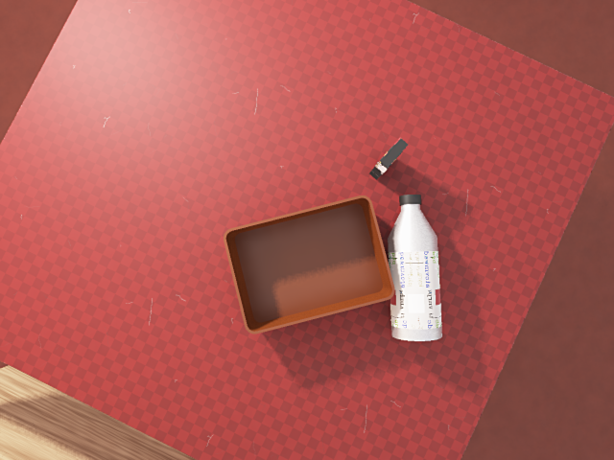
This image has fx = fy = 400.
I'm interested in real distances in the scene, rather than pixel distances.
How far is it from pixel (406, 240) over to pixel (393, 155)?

roughly 4 in

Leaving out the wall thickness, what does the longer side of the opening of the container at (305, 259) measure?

roughly 8 in

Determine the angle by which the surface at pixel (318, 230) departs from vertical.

roughly 90°

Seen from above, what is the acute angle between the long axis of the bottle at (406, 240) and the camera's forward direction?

roughly 3°

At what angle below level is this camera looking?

roughly 87°

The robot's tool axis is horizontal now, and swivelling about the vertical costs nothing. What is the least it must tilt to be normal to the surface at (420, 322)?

roughly 86°

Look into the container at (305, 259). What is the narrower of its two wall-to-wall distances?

roughly 5 in

